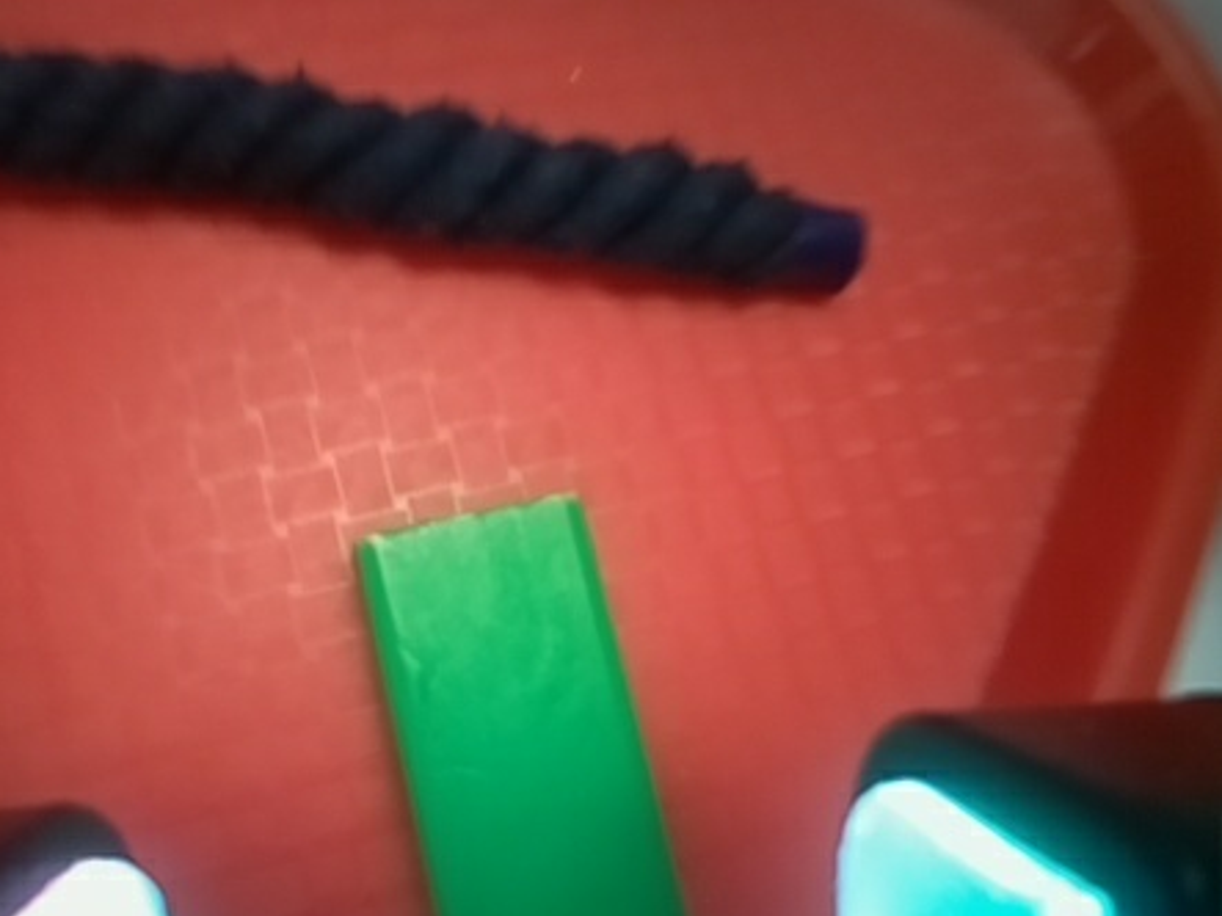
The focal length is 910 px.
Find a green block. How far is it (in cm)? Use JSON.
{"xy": [519, 771], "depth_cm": 10.7}
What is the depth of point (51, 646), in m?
0.113
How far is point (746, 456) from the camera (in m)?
0.136
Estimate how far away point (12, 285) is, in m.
0.119
